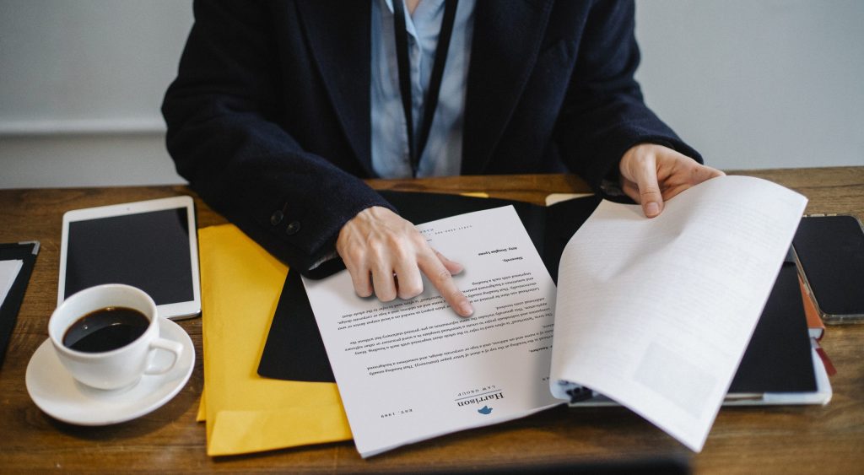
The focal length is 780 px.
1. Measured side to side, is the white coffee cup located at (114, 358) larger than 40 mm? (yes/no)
Yes
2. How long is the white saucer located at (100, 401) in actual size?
Approx. 132 mm
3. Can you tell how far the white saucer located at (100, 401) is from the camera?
Approx. 633 mm
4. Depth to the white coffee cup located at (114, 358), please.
Approx. 603 mm
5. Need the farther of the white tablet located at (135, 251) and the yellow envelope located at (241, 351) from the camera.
The white tablet
